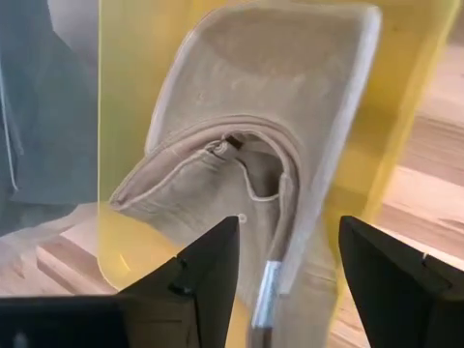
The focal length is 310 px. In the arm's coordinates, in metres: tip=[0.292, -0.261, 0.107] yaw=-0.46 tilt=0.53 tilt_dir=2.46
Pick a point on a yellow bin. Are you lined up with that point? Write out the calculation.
Yellow bin: pixel (146, 25)
Going straight down, the gripper lands at: (366, 168)
Gap right in the picture ≈ -0.162 m
Gap up in the picture ≈ 0.096 m
Picture right, in the arm's axes = (cos(yaw), sin(yaw)) = (cos(-0.46), sin(-0.46)) = (0.896, -0.444)
Picture up, in the arm's axes = (-sin(yaw), cos(yaw)) = (0.444, 0.896)
Move = gap right × picture right + gap up × picture up = -0.162 × (0.896, -0.444) + 0.096 × (0.444, 0.896) = (-0.103, 0.158) m
Goal = tip + move = (0.292, -0.261) + (-0.103, 0.158) = (0.189, -0.103) m
Length of the move = √((-0.103)² + 0.158²) = 0.189 m
Lined up (within 0.02 m)? 0.189 ≥ 0.02, so no
